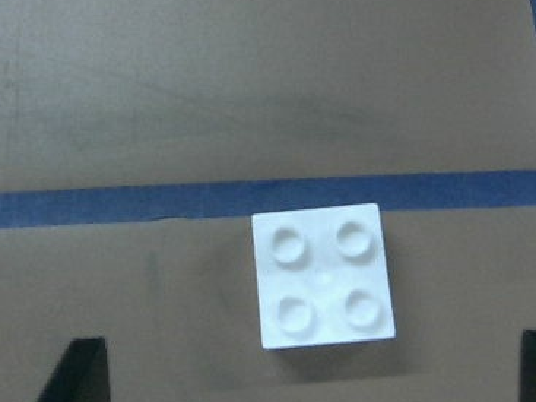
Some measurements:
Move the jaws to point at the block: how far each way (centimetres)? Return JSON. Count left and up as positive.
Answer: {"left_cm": -0.3, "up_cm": 1.7}
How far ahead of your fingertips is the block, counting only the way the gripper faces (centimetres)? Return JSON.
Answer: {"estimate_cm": 0.7}
